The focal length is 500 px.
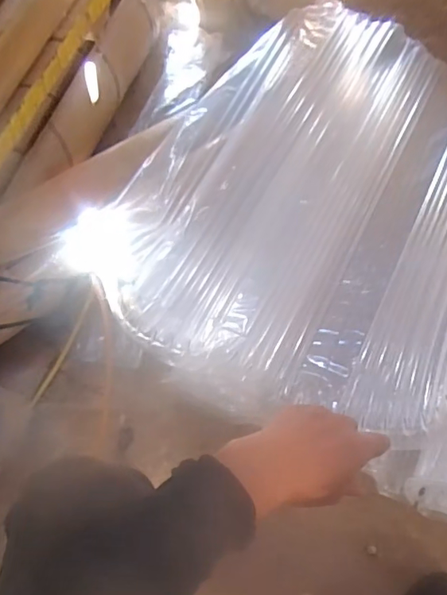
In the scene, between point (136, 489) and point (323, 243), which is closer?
point (136, 489)

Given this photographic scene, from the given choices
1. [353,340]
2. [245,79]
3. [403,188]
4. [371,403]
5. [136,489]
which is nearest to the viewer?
[136,489]

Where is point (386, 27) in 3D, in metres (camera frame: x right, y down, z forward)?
(0.298, -0.478, 1.020)

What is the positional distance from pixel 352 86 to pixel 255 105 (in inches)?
7.69

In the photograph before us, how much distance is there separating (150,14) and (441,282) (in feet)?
2.992

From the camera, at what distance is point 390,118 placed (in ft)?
3.108

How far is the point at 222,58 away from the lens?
1.223 meters

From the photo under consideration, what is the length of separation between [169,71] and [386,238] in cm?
72.1

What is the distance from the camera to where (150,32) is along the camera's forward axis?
1.218m

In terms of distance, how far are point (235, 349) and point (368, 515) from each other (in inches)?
15.80

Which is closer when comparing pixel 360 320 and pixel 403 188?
pixel 360 320

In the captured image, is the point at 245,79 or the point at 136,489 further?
the point at 245,79

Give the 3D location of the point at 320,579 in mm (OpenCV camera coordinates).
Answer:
(156, 453, 741)

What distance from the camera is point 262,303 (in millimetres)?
664

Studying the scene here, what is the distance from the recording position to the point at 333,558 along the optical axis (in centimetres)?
75.1

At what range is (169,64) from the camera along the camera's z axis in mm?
1237

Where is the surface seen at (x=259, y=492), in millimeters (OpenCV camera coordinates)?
(26, 138, 335)

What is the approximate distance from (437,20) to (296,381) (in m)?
1.010

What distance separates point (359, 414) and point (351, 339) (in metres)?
0.106

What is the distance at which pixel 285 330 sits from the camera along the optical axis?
651 mm

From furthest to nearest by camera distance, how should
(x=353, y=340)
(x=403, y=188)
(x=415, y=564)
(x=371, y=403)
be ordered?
(x=403, y=188) > (x=415, y=564) > (x=353, y=340) > (x=371, y=403)

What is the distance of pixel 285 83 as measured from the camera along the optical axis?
0.965 meters

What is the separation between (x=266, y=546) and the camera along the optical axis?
0.765 meters
